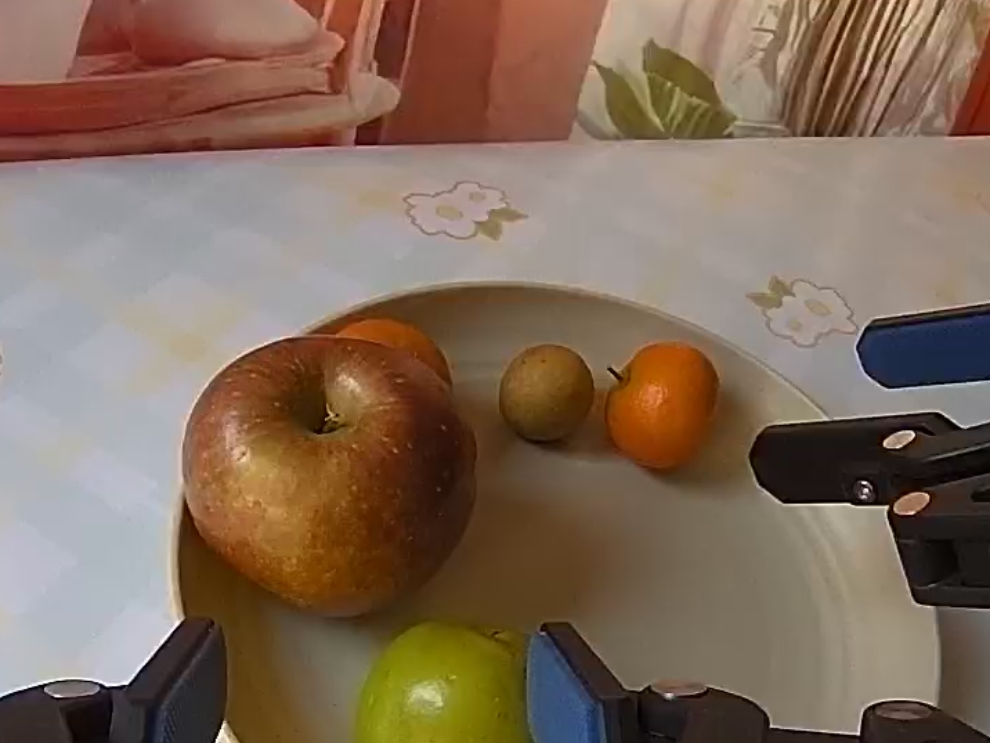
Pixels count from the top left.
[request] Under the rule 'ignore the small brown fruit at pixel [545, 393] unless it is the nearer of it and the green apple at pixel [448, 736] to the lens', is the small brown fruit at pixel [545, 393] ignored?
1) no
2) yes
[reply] 2)
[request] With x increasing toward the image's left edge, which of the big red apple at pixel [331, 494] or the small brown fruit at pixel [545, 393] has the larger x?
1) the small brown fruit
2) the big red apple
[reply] 2)
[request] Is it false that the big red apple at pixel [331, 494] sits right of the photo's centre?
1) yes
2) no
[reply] 1)
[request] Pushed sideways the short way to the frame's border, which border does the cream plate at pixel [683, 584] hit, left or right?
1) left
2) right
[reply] 2)
